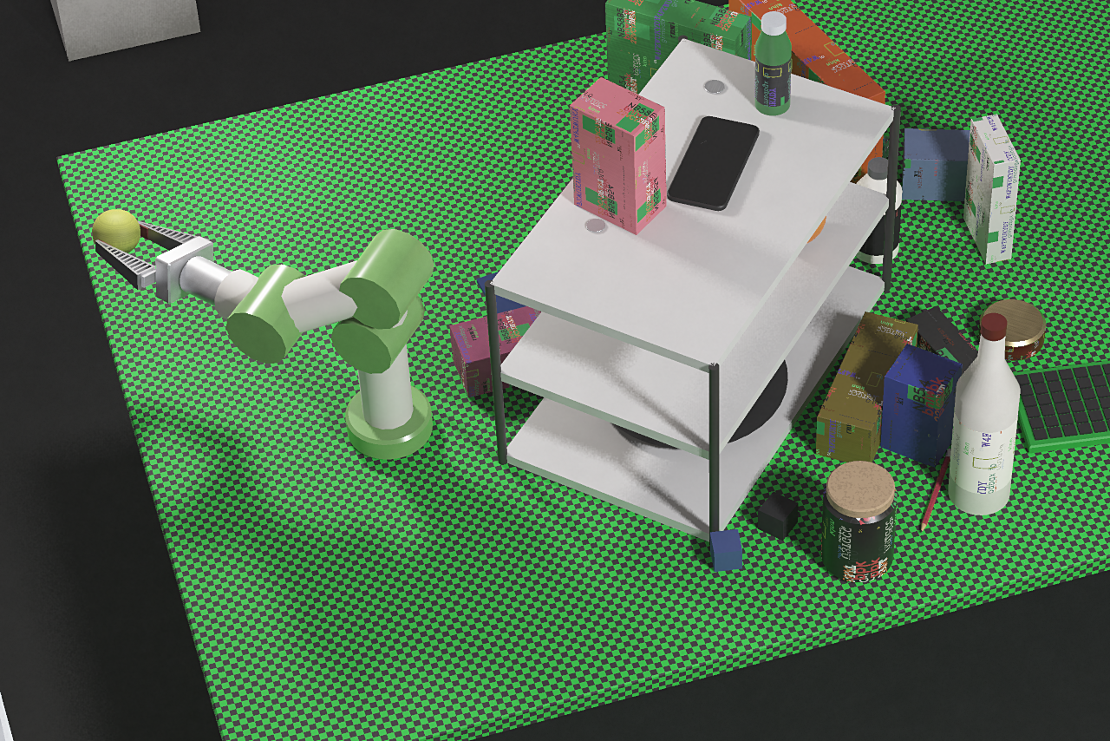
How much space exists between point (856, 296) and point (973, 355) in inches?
7.65

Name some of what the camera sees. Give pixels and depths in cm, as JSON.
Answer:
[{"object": "box", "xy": [919, 405], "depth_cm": 384.4}, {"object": "block", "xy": [778, 515], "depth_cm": 381.8}]

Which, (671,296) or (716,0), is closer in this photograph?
(671,296)

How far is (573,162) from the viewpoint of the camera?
375.2 centimetres

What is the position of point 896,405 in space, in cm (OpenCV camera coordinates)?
(42.1, 4.3, 386.7)

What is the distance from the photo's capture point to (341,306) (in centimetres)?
377.1

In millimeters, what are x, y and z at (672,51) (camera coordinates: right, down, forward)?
(154, -418, 4106)

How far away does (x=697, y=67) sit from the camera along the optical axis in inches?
156.29

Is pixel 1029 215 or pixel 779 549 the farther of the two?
pixel 1029 215

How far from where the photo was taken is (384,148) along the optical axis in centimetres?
435.5

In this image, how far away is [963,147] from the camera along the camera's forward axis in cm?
420.1

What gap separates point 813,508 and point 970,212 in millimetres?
541

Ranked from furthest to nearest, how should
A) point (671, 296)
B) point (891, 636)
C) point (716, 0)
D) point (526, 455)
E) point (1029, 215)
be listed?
point (716, 0)
point (891, 636)
point (1029, 215)
point (526, 455)
point (671, 296)

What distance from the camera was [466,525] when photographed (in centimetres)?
387.4

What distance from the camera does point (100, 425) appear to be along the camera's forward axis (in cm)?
489.0

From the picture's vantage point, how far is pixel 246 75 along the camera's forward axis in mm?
5450

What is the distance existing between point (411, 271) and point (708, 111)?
44.5cm

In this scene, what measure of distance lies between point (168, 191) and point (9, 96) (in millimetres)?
1218
